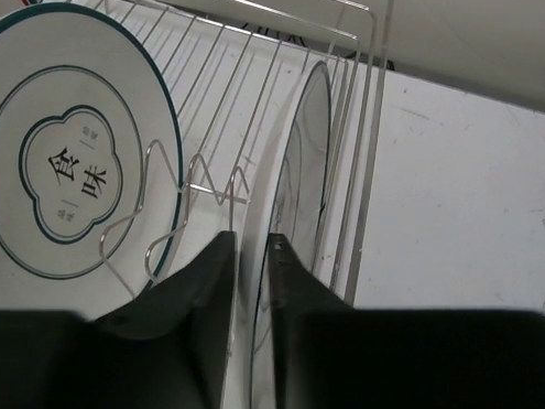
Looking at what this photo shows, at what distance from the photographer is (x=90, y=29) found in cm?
22.3

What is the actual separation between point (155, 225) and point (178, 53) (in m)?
0.210

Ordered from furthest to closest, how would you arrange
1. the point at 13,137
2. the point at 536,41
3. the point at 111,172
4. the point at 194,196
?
the point at 536,41 > the point at 194,196 > the point at 111,172 > the point at 13,137

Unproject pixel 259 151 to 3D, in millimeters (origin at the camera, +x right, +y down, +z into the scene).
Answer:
(-12, -47, 383)

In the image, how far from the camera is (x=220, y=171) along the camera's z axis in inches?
14.45

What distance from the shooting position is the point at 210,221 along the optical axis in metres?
0.341

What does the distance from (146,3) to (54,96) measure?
0.951ft

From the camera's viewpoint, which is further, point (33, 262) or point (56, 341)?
point (33, 262)

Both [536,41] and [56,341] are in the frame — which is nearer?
[56,341]

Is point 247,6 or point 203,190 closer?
point 203,190

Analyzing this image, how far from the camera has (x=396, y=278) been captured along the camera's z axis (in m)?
0.345

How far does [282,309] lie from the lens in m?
0.082

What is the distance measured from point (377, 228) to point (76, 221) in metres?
0.234

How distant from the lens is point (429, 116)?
0.445 meters

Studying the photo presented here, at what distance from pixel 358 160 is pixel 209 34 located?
0.206m

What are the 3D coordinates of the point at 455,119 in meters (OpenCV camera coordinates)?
(0.190, -0.088, 0.449)

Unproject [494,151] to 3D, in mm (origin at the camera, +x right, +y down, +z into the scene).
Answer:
(224, -53, 434)

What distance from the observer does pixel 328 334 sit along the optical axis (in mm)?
33

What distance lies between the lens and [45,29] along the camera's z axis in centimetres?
19.6

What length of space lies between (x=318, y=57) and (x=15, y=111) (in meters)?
0.329

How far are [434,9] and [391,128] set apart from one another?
163 mm

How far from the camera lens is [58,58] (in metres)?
0.212

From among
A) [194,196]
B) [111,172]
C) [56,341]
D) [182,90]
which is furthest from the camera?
[182,90]
